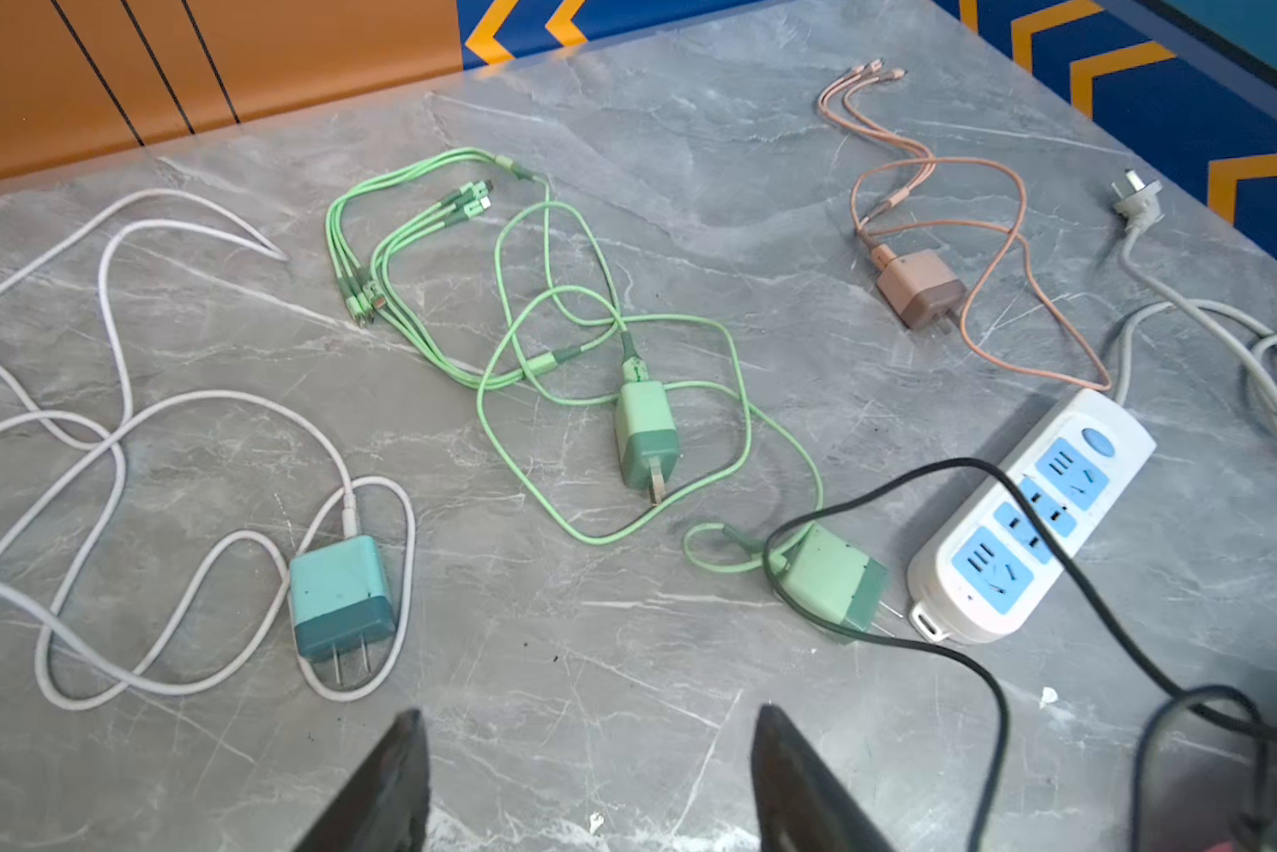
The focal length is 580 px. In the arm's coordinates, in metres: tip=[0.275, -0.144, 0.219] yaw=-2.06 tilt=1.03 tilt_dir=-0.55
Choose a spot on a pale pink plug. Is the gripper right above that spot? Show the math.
Pale pink plug: at (916, 285)
Where the gripper would land: (552, 775)
Error right in the image ≈ 0.245 m
Error up in the image ≈ 0.278 m
Image right, in the arm's axes = (cos(yaw), sin(yaw)) = (cos(-2.06), sin(-2.06)) = (-0.470, -0.883)
Image up, in the arm's axes = (-sin(yaw), cos(yaw)) = (0.883, -0.470)
Move = error right * image right + error up * image up = 0.245 * (-0.470, -0.883) + 0.278 * (0.883, -0.470) = (0.130, -0.347) m
New position = tip + move = (0.275, -0.144) + (0.130, -0.347) = (0.405, -0.491) m
Length of the move = sqrt(0.130^2 + (-0.347)^2) = 0.371 m
Lined up (within 0.02 m)? 0.371 >= 0.02, so no
